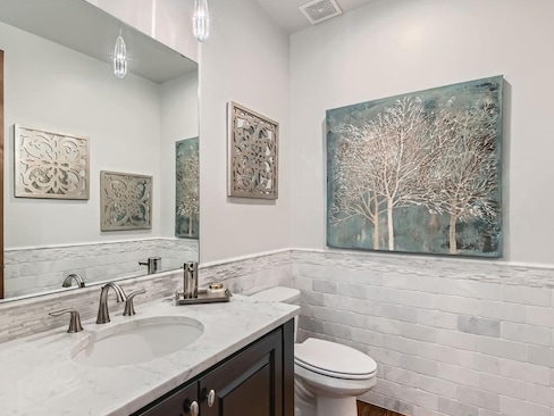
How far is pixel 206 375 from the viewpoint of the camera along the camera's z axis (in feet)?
3.05

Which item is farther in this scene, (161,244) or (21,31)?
(161,244)

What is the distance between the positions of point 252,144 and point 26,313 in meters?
1.51

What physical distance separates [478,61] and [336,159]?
36.7 inches

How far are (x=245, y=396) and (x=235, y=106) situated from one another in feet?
5.01

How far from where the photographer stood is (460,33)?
2019 millimetres

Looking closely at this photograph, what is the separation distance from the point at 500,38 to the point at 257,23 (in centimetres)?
141

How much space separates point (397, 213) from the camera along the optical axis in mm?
2136

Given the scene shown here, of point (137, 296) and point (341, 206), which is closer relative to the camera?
point (137, 296)

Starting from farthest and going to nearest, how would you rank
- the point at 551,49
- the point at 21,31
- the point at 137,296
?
the point at 551,49 → the point at 137,296 → the point at 21,31

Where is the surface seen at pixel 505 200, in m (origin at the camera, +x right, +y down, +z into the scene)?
(1.22, -0.04, 1.90)

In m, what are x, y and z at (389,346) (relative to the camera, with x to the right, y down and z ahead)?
(0.72, 0.89, 2.17)

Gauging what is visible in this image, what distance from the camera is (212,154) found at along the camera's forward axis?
1.81 m

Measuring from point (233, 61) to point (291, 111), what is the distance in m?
0.71

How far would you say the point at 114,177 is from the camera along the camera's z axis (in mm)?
1335

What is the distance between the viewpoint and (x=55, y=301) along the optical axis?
108cm

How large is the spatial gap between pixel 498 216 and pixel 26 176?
7.28ft

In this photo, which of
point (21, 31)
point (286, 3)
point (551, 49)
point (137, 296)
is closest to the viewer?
point (21, 31)

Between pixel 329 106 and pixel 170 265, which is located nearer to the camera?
pixel 170 265

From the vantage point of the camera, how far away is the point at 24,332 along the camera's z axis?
0.98 meters

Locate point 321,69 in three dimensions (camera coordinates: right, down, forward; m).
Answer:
(0.32, -1.01, 2.44)

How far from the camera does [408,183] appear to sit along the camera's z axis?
2.10m

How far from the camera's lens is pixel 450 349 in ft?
6.59
